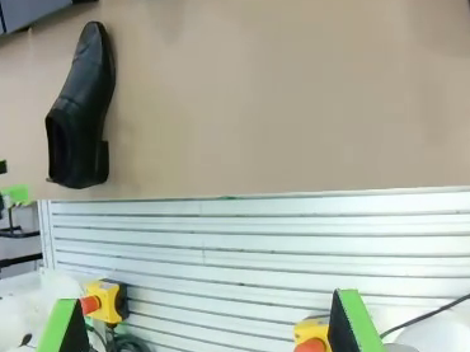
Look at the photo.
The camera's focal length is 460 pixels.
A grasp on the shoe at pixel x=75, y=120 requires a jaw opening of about 8.5 centimeters.
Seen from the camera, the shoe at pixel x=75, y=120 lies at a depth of 67.6 centimeters.
